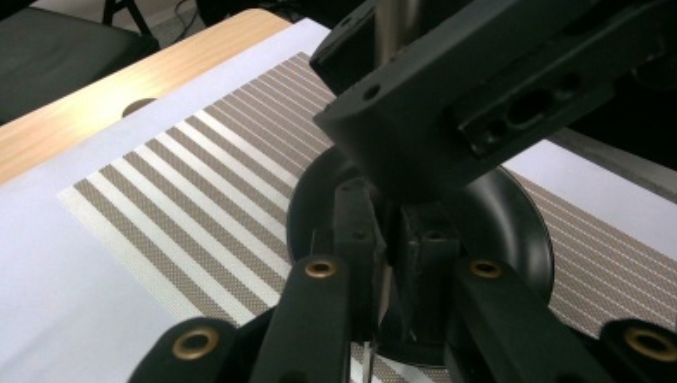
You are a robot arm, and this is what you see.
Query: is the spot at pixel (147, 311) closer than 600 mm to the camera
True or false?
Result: true
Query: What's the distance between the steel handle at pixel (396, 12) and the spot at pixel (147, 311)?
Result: In the real scene, the steel handle at pixel (396, 12) and the spot at pixel (147, 311) are separated by 273 mm, point to point.
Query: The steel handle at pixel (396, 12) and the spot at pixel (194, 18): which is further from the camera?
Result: Seen from the camera, of the steel handle at pixel (396, 12) and the spot at pixel (194, 18) the further one is the spot at pixel (194, 18).
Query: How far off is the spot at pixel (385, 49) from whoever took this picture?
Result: The camera is separated from the spot at pixel (385, 49) by 76 mm.
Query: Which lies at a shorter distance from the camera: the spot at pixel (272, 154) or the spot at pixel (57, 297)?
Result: Of the spot at pixel (272, 154) and the spot at pixel (57, 297), the shallower in depth is the spot at pixel (57, 297).
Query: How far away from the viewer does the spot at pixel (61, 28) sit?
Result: The z-distance from the camera to the spot at pixel (61, 28) is 851 mm.
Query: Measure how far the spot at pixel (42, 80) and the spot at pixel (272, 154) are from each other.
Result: Between the spot at pixel (42, 80) and the spot at pixel (272, 154), the distance is 680 mm.
